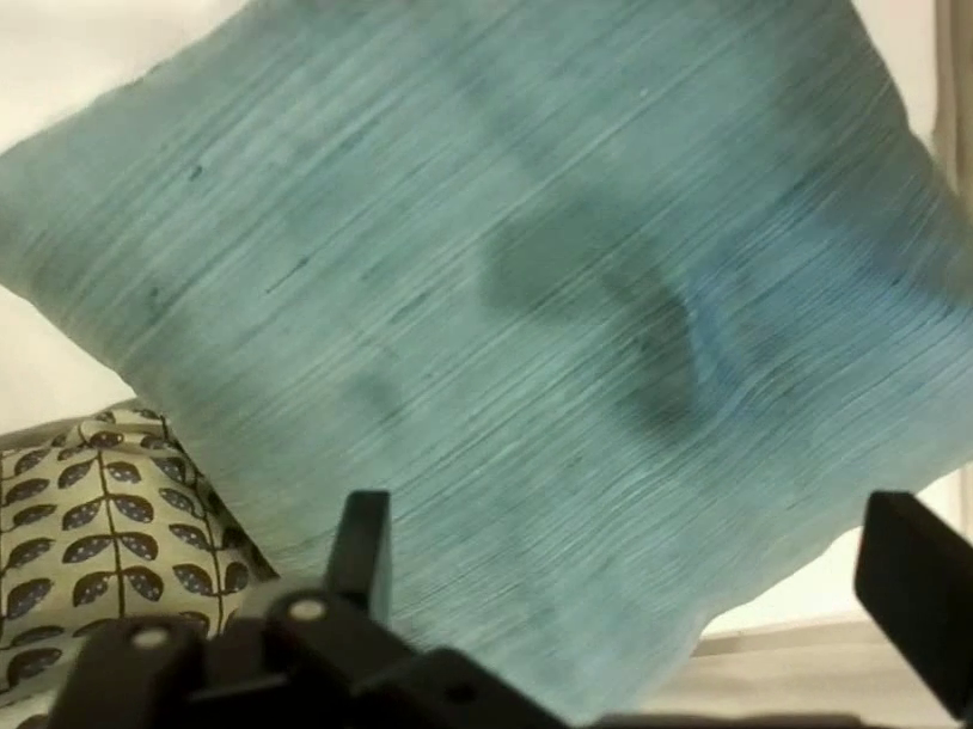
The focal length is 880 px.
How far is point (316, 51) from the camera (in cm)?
33.5
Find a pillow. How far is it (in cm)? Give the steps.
Pixel: (531, 261)
Opposite edges: (218, 487), (871, 46)
Size in pixels = sqrt((871 - 218)^2 + (487 - 46)^2) = 788 px
Actual size ≈ 33.3 cm
Distance from the camera = focal length * actual size / size in pixels = 880 * 33.3 / 788 = 37.2 cm
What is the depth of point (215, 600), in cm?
37.1
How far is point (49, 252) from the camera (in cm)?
35.4
